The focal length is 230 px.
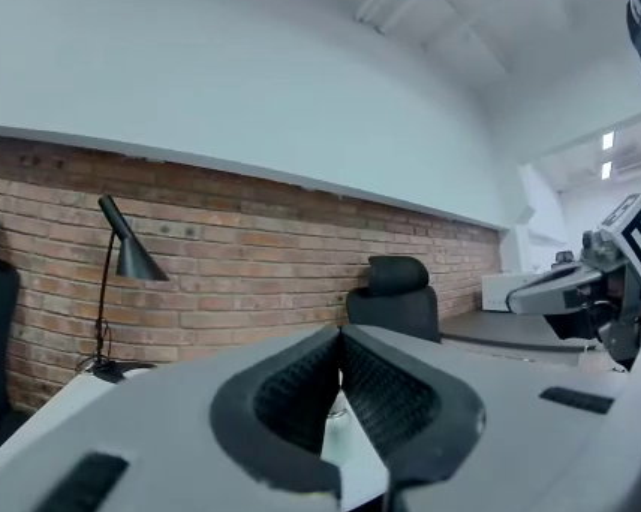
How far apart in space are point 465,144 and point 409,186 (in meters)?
1.017

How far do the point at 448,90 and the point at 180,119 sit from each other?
7.146 ft

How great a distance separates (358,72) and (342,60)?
11.7cm

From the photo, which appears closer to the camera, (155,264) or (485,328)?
(155,264)

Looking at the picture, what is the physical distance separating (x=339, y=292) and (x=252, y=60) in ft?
3.506

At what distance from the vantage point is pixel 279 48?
769 millimetres

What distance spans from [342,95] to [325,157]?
0.401 m

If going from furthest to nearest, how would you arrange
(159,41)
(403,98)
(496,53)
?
(496,53)
(403,98)
(159,41)

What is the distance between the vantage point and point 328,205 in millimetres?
1001

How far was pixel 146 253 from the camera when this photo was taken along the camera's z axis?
562 millimetres

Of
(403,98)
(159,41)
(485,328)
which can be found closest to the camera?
(159,41)

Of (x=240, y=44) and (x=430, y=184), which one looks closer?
(x=240, y=44)

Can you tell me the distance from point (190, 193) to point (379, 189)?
781mm

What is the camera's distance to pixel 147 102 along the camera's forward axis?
0.535 m

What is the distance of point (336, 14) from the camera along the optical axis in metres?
0.966

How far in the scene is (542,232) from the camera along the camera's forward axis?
8.685 ft

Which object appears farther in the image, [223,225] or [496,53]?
[496,53]

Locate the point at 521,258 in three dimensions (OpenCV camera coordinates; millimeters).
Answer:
(1971, 100, 1771)

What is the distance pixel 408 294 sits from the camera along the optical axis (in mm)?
1037

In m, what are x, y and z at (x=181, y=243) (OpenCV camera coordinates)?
(-0.471, -0.030, 0.714)

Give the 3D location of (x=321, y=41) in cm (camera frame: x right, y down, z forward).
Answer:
(-1.6, -114.9, 88.7)

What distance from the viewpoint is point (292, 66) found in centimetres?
80.0

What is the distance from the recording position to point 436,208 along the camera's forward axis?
1186 millimetres
